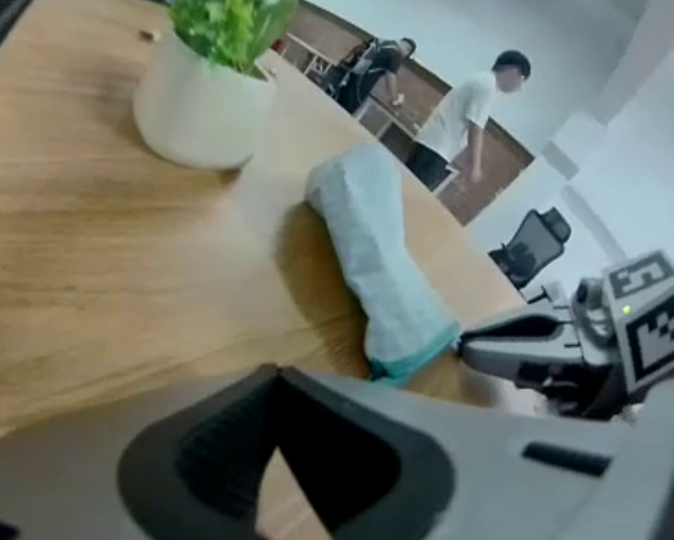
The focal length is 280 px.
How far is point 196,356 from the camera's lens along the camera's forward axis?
0.11 metres

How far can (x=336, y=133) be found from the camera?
50.9 centimetres

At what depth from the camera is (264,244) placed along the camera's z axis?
0.19 meters

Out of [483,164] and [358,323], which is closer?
[358,323]

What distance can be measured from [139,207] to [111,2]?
0.65m

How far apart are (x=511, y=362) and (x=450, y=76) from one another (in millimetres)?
3822

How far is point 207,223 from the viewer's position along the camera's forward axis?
0.16 meters

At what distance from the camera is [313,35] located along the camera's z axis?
3.56 m

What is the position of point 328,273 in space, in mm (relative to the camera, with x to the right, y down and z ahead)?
(-6, 3, 213)

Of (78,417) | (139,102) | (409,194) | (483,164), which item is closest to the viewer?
(78,417)

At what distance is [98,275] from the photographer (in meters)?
0.10

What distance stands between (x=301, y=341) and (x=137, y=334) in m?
0.09

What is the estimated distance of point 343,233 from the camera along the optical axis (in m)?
0.20

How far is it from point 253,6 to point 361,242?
19.0 centimetres

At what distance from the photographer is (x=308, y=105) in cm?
53.3

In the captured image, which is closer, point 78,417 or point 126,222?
point 78,417

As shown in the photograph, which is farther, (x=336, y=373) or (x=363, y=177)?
(x=363, y=177)

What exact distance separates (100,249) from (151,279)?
31mm

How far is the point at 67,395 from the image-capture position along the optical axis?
0.228 feet

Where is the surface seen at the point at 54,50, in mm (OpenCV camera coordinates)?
(-283, -221, 137)

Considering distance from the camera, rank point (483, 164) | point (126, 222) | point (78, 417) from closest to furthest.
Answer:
point (78, 417) < point (126, 222) < point (483, 164)

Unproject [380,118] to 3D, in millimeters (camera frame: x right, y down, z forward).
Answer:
(641, -1990, 3412)

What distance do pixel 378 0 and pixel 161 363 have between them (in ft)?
15.64
